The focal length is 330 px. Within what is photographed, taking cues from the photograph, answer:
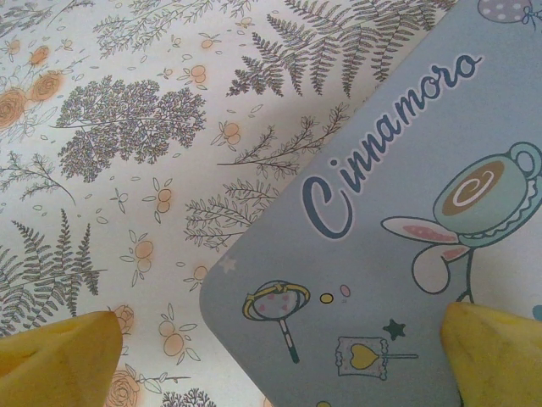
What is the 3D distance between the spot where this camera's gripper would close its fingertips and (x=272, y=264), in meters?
0.02

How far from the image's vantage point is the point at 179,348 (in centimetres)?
18.6

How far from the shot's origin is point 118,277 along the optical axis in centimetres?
20.8

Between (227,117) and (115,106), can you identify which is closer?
(227,117)

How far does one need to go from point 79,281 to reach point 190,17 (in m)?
0.21

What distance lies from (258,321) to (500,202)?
8.6cm

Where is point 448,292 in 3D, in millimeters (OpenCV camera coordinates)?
(54, 28, 102)

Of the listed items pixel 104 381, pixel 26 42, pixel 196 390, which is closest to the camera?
pixel 104 381

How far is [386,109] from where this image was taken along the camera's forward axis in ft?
0.36

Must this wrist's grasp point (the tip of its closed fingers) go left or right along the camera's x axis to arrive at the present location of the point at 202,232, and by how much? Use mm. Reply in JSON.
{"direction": "left", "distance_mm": 46}

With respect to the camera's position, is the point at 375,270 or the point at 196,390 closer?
the point at 375,270

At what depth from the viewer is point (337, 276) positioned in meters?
0.11

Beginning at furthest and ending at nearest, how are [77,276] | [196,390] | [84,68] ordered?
[84,68] → [77,276] → [196,390]

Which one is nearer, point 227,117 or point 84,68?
point 227,117

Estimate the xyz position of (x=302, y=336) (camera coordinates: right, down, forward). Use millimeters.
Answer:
(9, 42, 105)

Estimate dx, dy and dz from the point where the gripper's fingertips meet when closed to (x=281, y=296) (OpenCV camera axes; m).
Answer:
(0.001, -0.004, 0.014)

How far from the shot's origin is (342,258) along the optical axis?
0.350 ft

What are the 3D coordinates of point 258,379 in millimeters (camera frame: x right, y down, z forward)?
(-5, 56, 105)

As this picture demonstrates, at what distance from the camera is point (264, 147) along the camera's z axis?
0.21 m

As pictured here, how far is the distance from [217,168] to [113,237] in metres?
0.08

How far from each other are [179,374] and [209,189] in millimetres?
108

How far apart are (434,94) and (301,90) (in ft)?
0.40

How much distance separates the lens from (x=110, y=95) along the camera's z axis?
0.845ft

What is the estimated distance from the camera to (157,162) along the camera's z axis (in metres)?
0.23

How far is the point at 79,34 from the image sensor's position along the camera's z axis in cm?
28.9

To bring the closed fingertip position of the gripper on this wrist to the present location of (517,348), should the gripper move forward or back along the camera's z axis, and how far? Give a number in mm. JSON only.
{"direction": "back", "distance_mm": 28}

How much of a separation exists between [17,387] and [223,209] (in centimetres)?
14.9
